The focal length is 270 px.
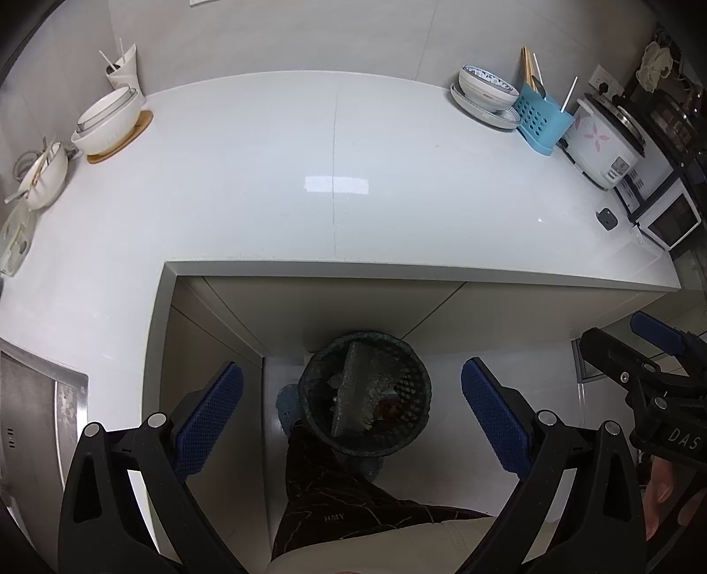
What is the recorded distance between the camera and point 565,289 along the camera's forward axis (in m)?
0.422

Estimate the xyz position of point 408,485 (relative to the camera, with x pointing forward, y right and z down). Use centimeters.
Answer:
(88.9, 23.3, 80.1)

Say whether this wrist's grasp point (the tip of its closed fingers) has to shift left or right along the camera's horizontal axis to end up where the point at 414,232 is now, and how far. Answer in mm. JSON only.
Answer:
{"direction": "right", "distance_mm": 76}

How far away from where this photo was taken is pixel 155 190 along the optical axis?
30.8cm

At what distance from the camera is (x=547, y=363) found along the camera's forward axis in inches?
45.42

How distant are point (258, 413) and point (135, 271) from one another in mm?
733

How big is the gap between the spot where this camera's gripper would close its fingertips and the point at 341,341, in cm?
45.6

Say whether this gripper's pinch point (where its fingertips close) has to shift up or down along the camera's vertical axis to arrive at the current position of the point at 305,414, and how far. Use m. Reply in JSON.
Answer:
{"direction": "down", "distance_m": 0.219}

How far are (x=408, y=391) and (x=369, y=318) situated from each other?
23.6 centimetres

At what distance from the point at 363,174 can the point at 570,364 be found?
1.616 m

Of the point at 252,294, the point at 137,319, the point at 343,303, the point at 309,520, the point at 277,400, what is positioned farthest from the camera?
the point at 277,400

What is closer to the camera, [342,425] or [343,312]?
[343,312]

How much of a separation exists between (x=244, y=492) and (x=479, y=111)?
112.9 cm

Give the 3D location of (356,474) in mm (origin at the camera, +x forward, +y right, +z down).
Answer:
(839, 21, 678)

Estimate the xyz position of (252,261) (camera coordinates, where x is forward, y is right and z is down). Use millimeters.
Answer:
(282, -107, -32)

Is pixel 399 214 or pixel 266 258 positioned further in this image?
pixel 399 214

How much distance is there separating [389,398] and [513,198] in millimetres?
544

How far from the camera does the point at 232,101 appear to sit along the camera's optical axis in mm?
416

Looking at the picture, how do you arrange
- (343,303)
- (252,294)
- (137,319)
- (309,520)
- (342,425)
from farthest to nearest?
(342,425), (343,303), (252,294), (309,520), (137,319)

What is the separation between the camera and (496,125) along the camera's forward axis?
0.461 meters

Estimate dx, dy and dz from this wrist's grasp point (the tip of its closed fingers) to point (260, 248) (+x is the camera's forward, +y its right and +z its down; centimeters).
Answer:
(15.6, -10.0, -8.1)

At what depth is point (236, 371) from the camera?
10.4cm

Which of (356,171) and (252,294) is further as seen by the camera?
(252,294)

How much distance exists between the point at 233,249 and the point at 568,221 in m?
0.567

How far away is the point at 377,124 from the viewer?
1.343 ft

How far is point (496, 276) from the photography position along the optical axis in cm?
33.0

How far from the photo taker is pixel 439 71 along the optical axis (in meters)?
0.491
